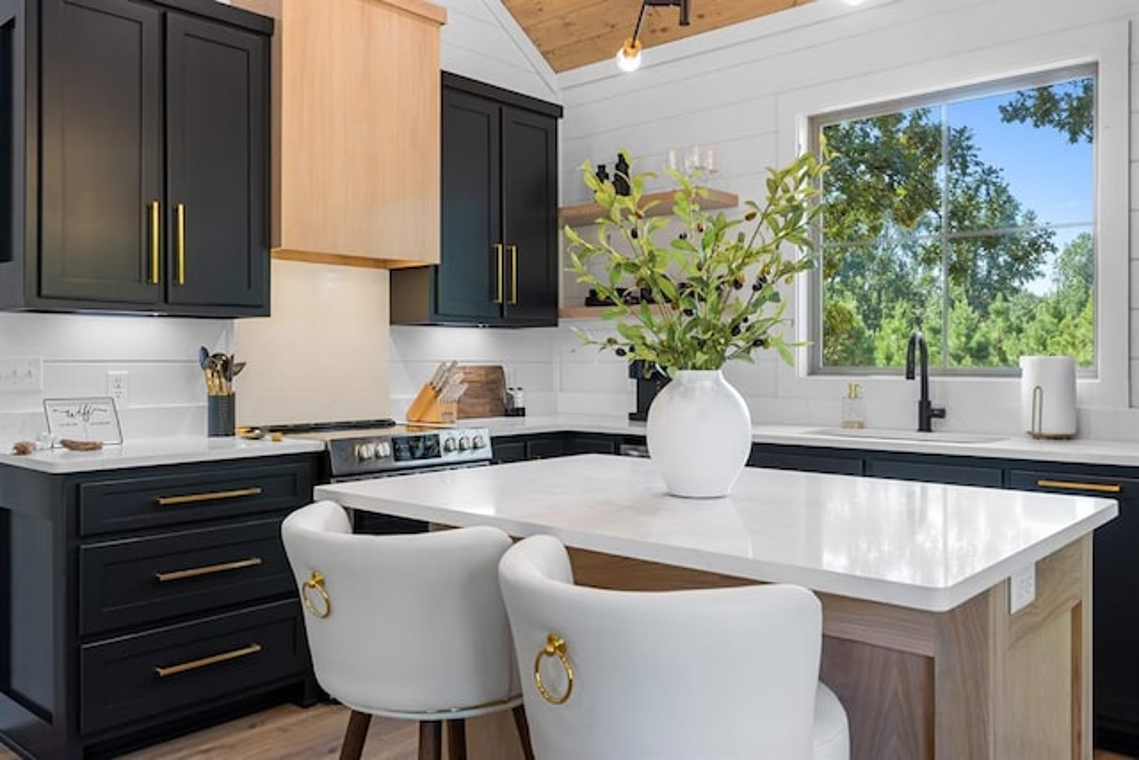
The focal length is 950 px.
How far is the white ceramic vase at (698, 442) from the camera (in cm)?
194.4
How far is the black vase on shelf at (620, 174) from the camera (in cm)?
484.2
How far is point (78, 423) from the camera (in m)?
3.188
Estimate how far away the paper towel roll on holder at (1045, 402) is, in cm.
334.6
